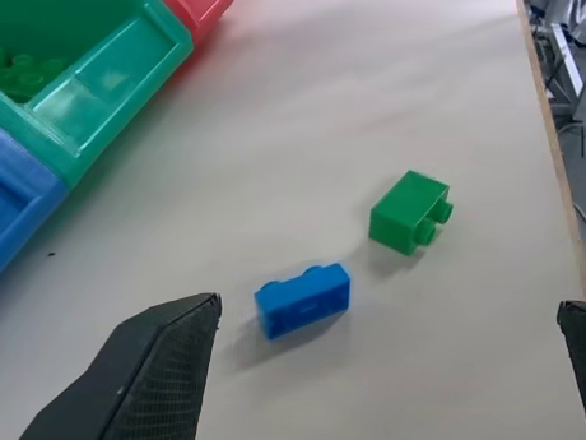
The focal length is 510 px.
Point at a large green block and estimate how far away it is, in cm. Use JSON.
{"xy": [409, 211], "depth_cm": 19.4}
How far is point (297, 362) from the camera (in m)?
0.16
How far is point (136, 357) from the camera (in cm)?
6.9
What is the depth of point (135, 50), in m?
0.22
